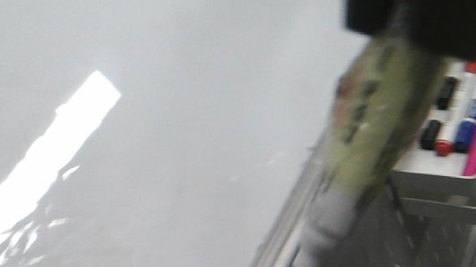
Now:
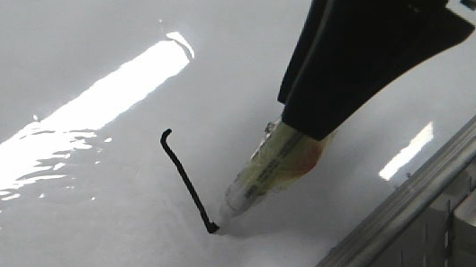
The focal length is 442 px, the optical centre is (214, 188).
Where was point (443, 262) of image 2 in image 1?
[395, 215]
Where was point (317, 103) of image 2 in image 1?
moved
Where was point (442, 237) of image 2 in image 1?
[384, 192]
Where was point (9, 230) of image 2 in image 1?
out of view
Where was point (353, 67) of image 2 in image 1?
moved
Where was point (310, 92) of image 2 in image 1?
moved
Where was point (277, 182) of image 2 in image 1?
moved
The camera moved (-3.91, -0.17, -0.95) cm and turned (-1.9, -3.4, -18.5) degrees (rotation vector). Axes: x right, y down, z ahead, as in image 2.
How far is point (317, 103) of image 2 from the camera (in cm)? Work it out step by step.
Same point in image 1: it moved, so can't triangulate
Estimated depth: about 18.4 cm
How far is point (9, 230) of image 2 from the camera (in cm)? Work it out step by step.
Same point in image 1: out of view, so can't triangulate
Estimated depth: about 22.1 cm
